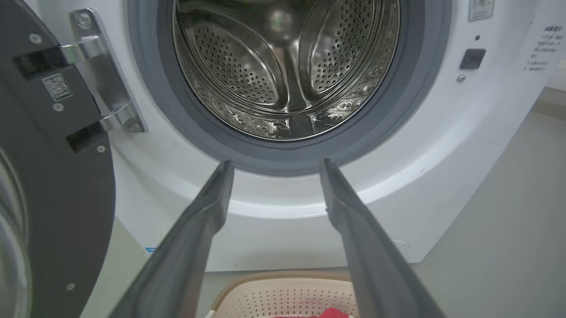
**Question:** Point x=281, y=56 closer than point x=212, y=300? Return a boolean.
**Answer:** False

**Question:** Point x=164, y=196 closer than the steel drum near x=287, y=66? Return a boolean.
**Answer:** True

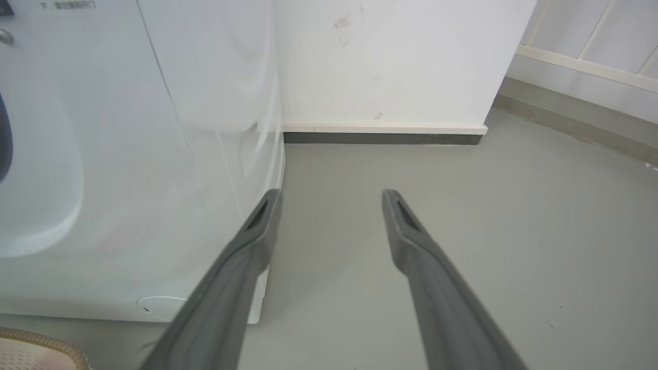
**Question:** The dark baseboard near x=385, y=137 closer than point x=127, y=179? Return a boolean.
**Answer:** False

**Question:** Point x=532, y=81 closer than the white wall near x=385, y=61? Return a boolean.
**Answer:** False

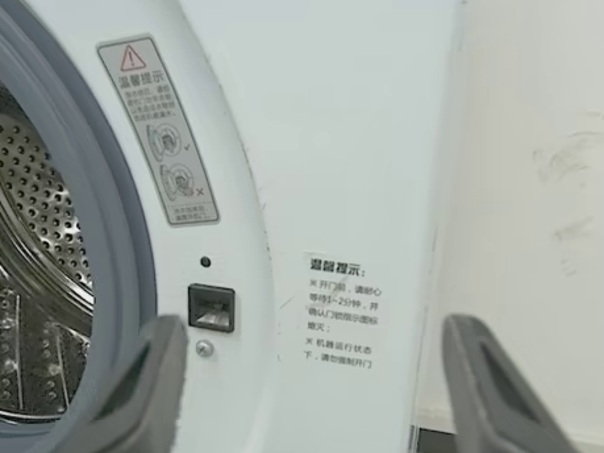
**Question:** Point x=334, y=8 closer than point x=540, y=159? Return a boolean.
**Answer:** True

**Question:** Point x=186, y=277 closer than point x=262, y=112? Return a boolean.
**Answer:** False

